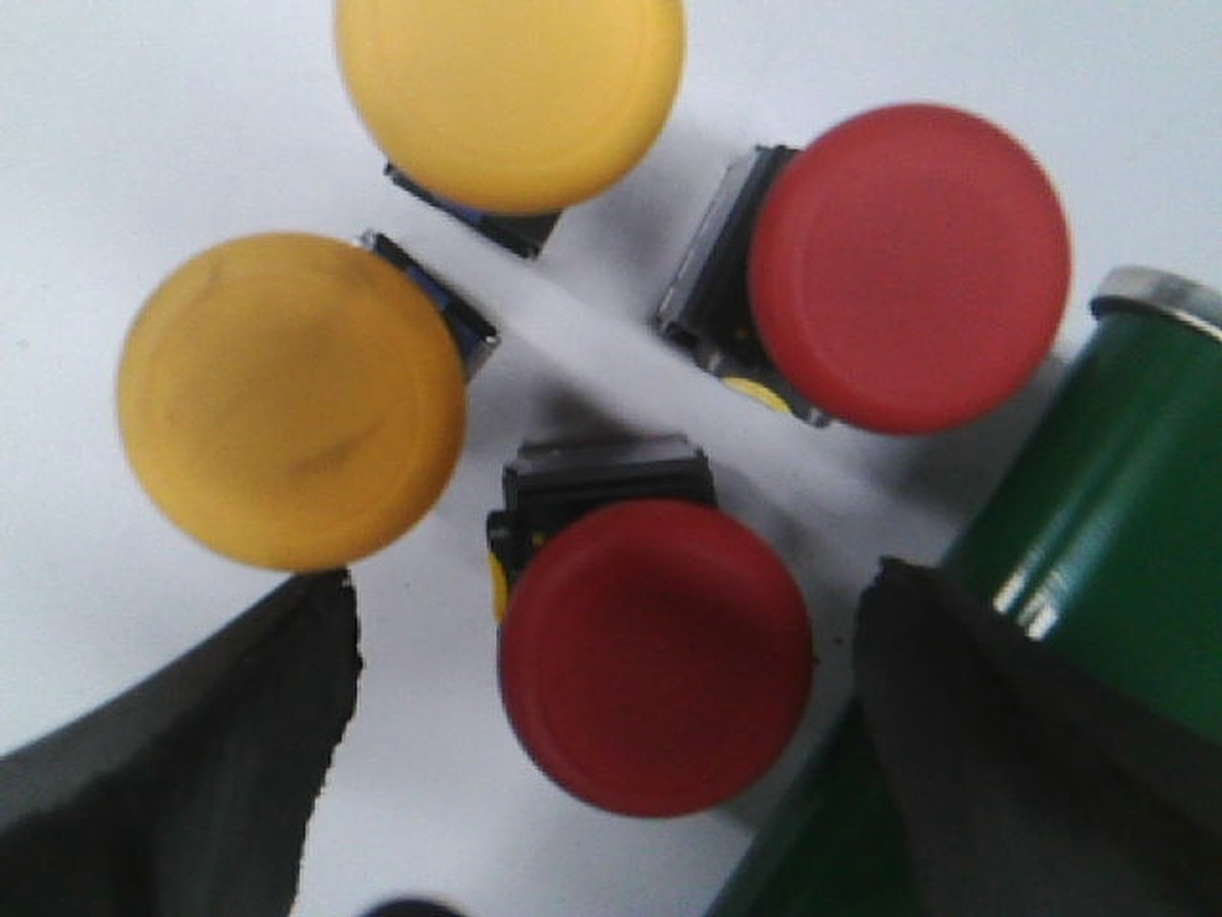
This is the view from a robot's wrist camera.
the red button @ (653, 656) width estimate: 3.7 cm.
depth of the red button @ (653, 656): 11.0 cm.
